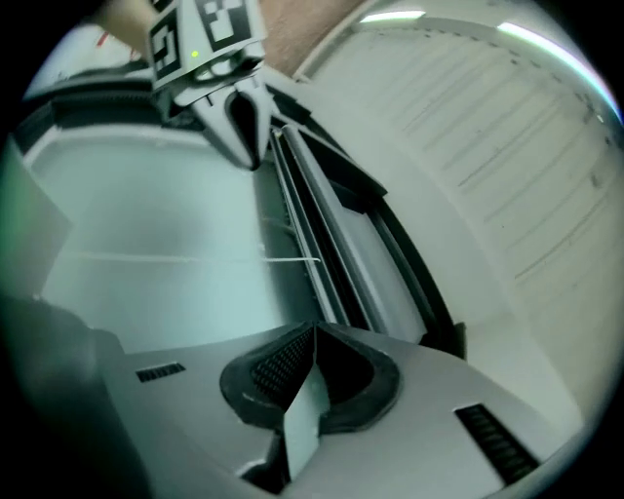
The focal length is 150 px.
Q1. depth of the spot at (350, 128)
(in centimetres)
A1. 105.7 centimetres

Q2. For this image, determine the depth of the spot at (328, 294). (in centimetres)
A2. 18.5 centimetres

Q3. How far off is the spot at (288, 152) from the spot at (430, 261)? (in centimetres)
A3. 80.7 centimetres

Q4. how much farther is the spot at (288, 152) compared to the spot at (233, 294)
(in centimetres)
A4. 13.2 centimetres

Q5. Estimate the distance that separates the spot at (319, 285) and the spot at (214, 214). (in centimetres)
A5. 20.2 centimetres

Q6. Work out how far the spot at (430, 261) is from the camera's viewpoint. (in centimetres)
A6. 65.4 centimetres

